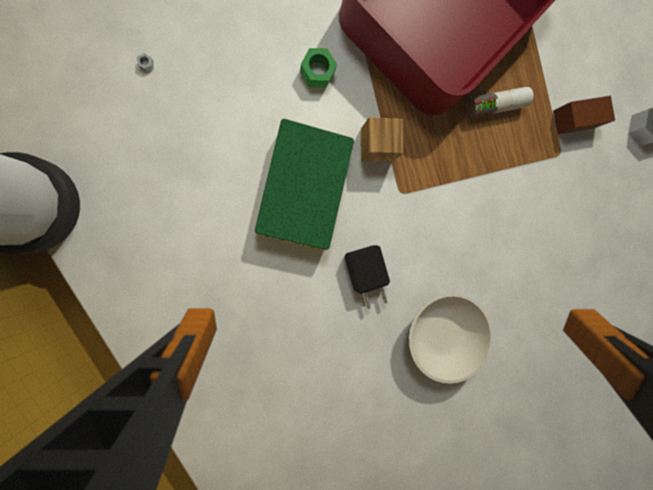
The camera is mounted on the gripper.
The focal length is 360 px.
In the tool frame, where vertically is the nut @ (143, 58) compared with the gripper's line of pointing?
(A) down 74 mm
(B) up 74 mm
B
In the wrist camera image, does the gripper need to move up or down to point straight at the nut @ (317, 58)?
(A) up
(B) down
A
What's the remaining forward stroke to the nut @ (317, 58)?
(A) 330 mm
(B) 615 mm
A
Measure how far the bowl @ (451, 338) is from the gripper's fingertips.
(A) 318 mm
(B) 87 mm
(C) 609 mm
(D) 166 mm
A
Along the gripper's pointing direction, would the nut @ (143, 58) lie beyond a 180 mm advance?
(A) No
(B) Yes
B
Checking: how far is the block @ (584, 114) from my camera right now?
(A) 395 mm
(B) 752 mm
A
